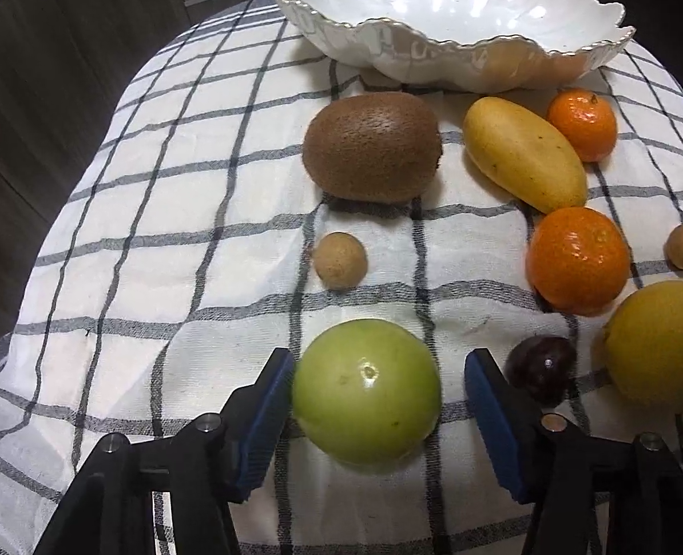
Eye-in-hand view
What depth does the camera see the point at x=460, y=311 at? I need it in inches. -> About 5.1 inches from the camera.
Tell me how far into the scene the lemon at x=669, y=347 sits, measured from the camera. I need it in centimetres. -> I'd say 7.8 centimetres.
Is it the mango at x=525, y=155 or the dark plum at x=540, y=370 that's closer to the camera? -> Looks like the dark plum.
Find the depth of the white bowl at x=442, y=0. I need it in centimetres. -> The depth is 26.7 centimetres.
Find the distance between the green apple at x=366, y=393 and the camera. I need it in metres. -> 0.090 metres.
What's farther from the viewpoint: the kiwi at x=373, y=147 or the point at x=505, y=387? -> The kiwi at x=373, y=147 is deeper.
